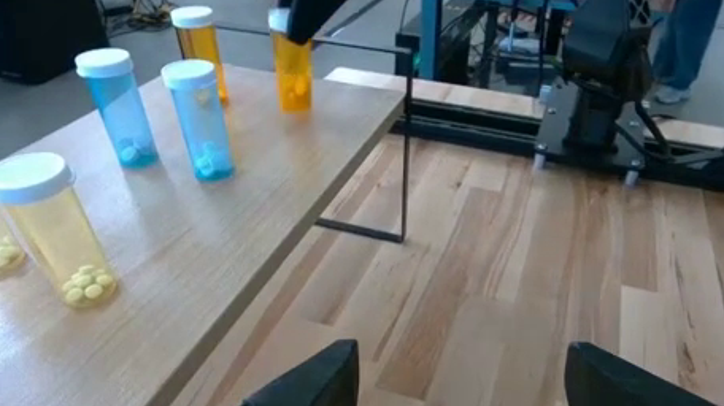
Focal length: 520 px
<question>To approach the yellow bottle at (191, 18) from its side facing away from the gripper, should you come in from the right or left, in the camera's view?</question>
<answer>Left</answer>
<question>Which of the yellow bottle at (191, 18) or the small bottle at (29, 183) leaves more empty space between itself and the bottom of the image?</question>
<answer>The yellow bottle</answer>
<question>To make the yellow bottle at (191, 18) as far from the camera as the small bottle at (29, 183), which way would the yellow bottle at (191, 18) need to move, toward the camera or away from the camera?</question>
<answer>Toward the camera</answer>
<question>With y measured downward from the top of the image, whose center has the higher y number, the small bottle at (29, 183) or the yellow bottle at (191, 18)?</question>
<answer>The small bottle</answer>
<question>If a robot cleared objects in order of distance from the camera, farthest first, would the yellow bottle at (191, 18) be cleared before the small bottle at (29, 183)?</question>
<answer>Yes</answer>
